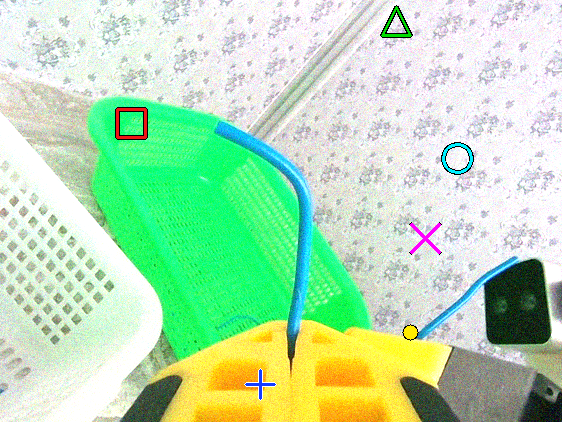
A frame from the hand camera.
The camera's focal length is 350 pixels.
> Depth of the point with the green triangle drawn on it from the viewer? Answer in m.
0.634 metres
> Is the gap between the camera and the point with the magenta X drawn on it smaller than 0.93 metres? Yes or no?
Yes
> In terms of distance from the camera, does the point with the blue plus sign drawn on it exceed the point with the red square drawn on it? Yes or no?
No
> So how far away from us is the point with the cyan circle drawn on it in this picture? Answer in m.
0.571 metres
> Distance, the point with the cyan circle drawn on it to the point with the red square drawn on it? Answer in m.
0.497 metres
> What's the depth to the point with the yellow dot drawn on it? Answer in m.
0.608 metres
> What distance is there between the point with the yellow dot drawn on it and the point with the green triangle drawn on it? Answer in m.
0.568 metres
